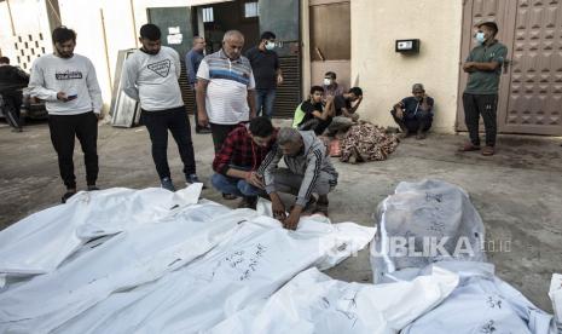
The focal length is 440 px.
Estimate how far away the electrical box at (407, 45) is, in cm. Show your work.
Endpoints: (394, 45), (419, 45)
True size ≈ 31.9 cm
Size in pixels = 419 - 394 = 25 px
Distance from the camera = focal length × true size / size in pixels = 440 × 31.9 / 25 = 561.4 cm
